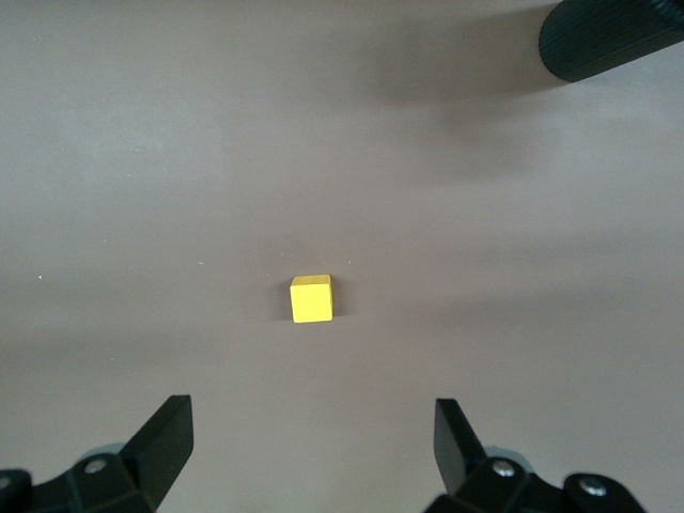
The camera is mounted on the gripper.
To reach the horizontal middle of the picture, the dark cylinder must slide left.
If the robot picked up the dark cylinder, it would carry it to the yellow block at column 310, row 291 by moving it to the left in the frame.
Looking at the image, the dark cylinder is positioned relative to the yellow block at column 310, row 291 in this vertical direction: up.
